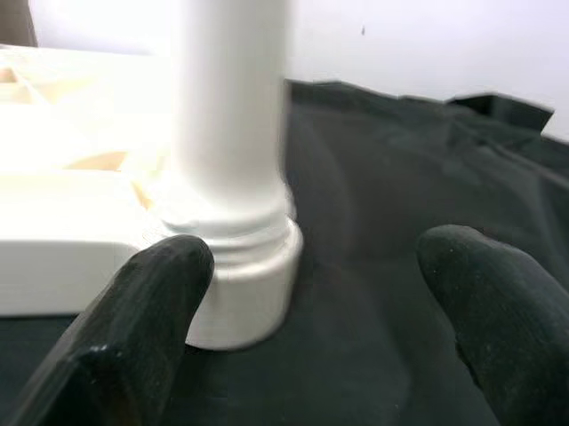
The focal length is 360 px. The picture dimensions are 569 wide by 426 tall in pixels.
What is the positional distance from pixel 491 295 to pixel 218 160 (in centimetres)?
7.8

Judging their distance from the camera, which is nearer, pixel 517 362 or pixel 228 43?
pixel 517 362

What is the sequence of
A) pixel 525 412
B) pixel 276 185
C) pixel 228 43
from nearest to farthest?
pixel 525 412, pixel 228 43, pixel 276 185

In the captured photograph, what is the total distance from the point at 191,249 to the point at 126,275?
0.064 feet

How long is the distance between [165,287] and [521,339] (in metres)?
0.07

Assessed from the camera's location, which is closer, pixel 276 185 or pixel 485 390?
pixel 485 390

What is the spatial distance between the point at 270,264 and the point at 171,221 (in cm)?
3.7

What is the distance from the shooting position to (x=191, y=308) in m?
0.08

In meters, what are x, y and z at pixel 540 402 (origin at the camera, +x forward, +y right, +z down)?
(0.060, 0.043, 0.033)

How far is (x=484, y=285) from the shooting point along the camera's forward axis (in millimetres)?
73

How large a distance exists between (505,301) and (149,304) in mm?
66

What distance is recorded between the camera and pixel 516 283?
67 millimetres

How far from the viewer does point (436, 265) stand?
3.65 inches

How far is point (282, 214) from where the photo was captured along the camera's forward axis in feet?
0.42

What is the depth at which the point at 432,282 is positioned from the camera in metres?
0.10

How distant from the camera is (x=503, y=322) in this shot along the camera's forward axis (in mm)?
67

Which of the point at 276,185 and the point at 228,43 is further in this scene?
the point at 276,185

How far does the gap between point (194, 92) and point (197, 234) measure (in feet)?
0.15

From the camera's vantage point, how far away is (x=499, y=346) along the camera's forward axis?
0.222ft

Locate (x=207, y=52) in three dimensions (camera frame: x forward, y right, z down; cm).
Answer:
(9.0, -1.9, -3.9)

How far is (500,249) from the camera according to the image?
0.252 ft

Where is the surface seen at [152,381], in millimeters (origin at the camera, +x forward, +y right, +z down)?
(64, -23, 31)

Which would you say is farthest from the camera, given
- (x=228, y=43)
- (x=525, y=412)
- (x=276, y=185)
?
(x=276, y=185)
